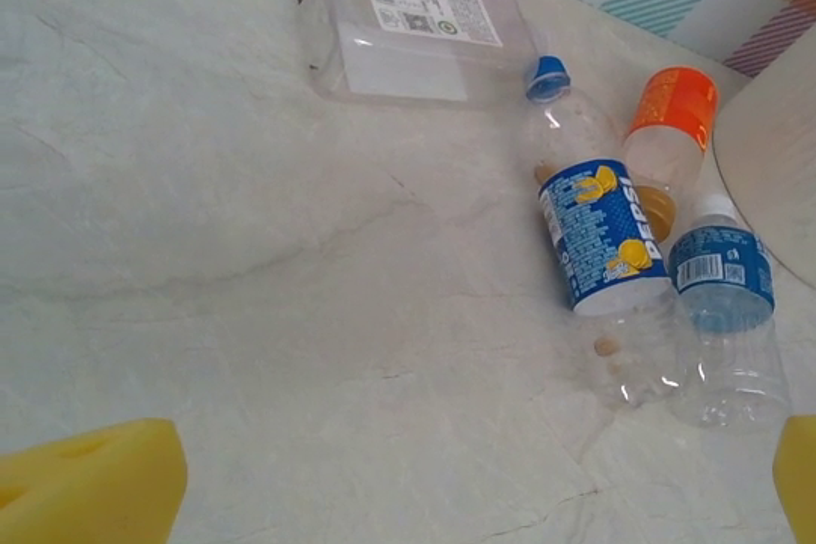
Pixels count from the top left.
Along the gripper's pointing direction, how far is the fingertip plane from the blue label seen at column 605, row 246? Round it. 0.22 m
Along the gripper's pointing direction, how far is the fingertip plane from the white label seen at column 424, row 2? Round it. 0.31 m
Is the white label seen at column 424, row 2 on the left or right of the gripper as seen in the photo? left
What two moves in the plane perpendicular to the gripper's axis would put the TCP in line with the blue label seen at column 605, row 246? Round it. right by 0.07 m and down by 0.08 m
